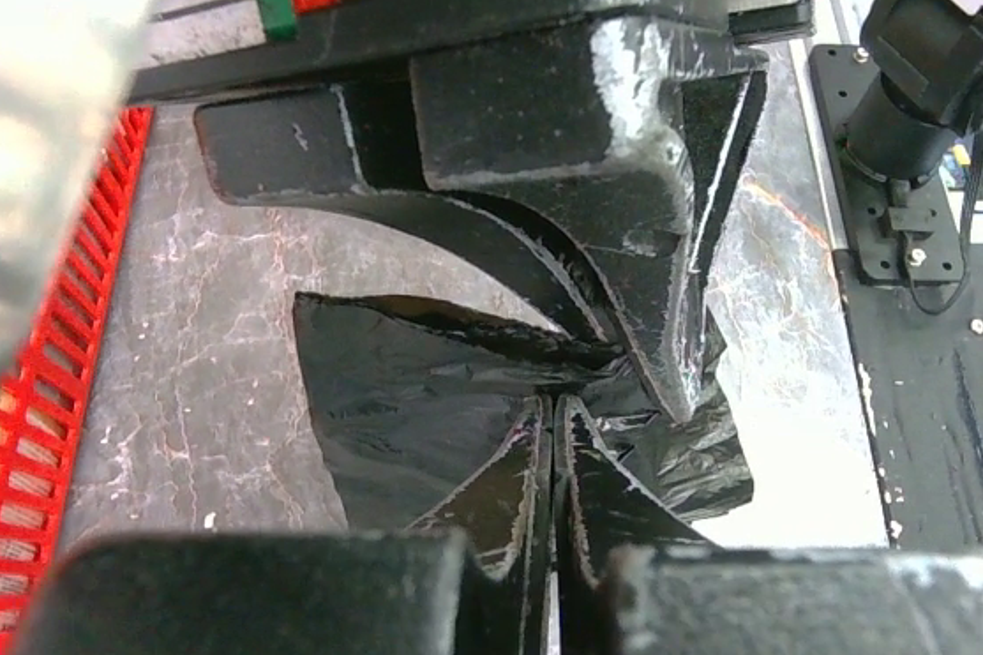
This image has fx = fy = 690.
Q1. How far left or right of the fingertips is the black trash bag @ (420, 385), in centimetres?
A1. left: 3.0 centimetres

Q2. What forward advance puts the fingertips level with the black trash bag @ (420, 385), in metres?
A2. 0.008 metres

